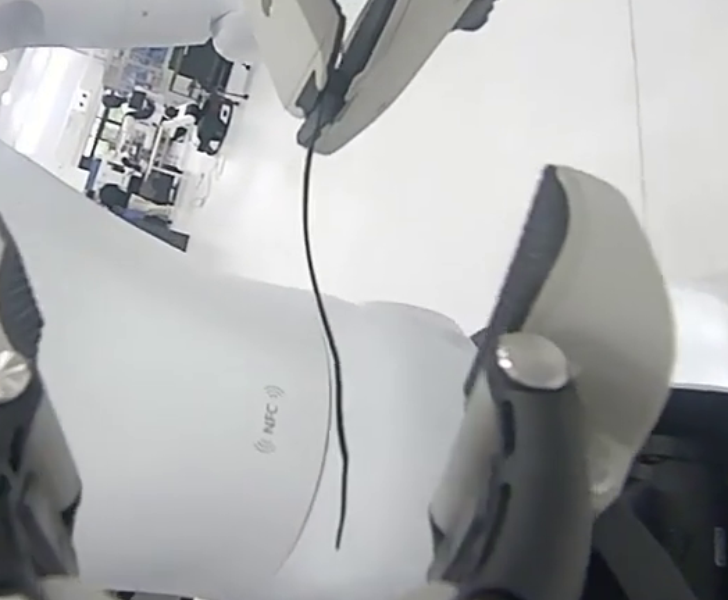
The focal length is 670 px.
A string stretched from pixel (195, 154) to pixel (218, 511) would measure 4542 mm.
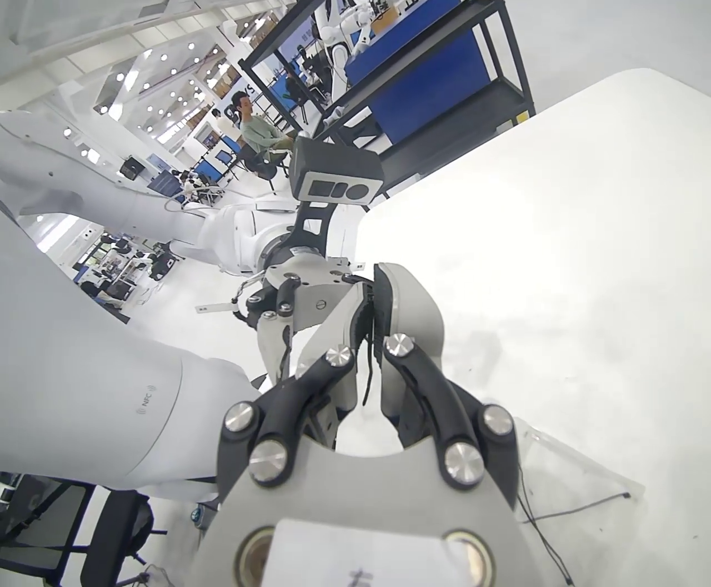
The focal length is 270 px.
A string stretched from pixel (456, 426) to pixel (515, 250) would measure 346 mm.
